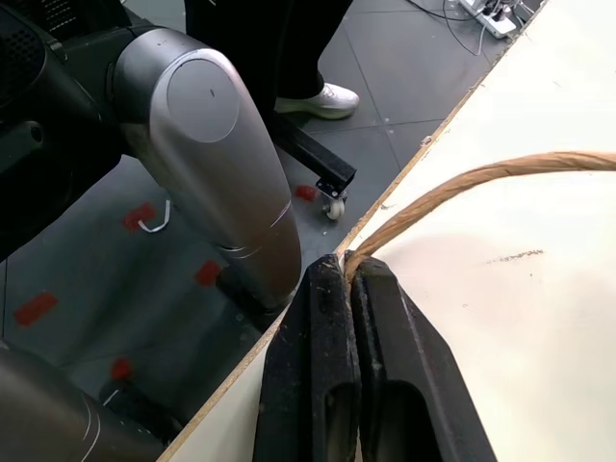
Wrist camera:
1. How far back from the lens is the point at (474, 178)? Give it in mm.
93
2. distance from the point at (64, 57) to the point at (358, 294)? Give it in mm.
242
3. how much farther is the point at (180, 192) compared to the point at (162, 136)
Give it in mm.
40
